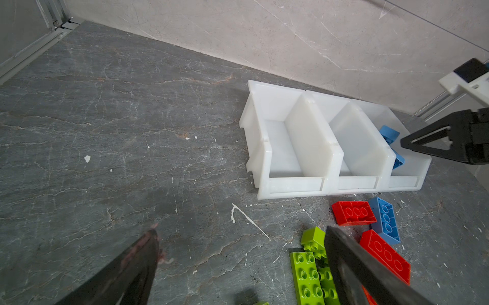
Looking at a transparency of this image from its reverse side, is the blue rectangular plastic brick near x=384, y=227 to the right or left?
A. left B. right
A.
If crop_x is updated from the blue rectangular plastic brick near x=384, y=227's center x to the green brick near x=308, y=289's center x, does the crop move toward the right or left?
A. left B. right
A.
Suppose the image is rotated 180 degrees. Which of the blue rectangular plastic brick near x=384, y=227 or the green brick near x=308, y=289 would end up nearer the top edge?
A. the blue rectangular plastic brick B. the green brick
B.
